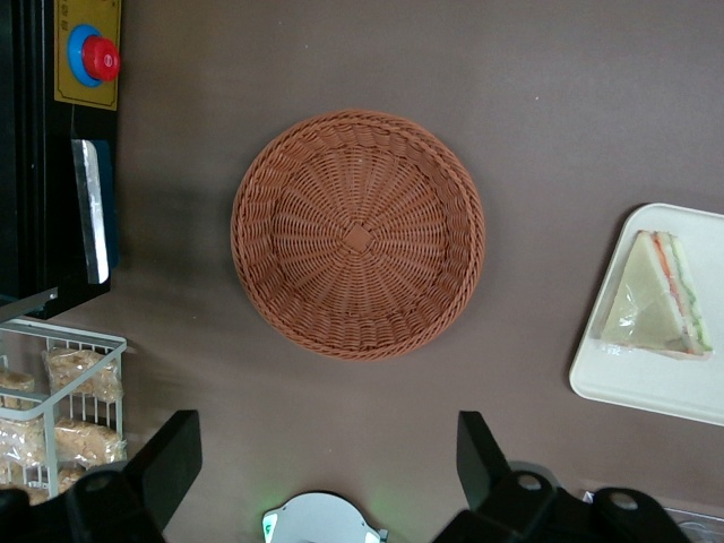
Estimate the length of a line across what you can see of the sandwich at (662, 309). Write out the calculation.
Real span ~ 14.4 cm
Endpoints: (654, 351), (676, 238)
Span in pixels = sqrt((676 - 654)**2 + (351 - 238)**2) = 115 px
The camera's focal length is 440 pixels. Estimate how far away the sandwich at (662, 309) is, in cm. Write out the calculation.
Distance = focal length * real span / span in pixels = 440 * 14.4 / 115 = 55.1 cm
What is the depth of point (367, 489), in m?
0.676
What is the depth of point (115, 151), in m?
0.547
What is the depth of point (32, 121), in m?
0.403
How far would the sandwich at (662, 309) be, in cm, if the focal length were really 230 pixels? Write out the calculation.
Distance = focal length * real span / span in pixels = 230 * 14.4 / 115 = 28.8 cm
